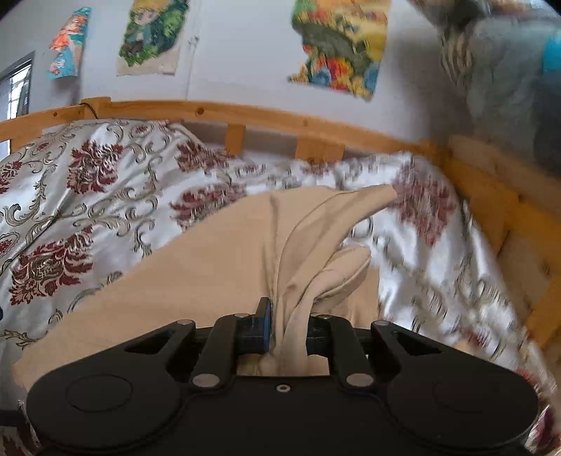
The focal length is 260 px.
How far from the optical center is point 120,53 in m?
0.593

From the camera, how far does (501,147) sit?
0.333m

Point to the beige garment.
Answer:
[210,274]

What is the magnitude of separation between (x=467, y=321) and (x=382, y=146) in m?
0.480

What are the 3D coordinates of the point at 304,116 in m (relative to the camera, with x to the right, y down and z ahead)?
(0.050, -0.311, 0.592)

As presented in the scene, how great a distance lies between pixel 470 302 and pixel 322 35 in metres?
0.700

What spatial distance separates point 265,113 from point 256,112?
25 mm

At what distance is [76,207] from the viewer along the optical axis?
0.401 meters

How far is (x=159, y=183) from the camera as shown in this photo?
1.720 feet

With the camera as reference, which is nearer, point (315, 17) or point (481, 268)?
point (481, 268)

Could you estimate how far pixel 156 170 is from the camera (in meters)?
0.555

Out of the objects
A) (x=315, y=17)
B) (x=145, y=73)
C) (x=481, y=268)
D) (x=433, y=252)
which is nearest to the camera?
(x=481, y=268)

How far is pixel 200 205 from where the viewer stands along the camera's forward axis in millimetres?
463

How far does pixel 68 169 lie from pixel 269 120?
49.6 cm

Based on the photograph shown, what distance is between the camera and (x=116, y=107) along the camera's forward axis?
62.6 centimetres

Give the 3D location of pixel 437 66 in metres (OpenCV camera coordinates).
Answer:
(0.422, -0.488, 0.509)

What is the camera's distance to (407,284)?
312 mm

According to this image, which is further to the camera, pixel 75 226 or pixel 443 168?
pixel 443 168
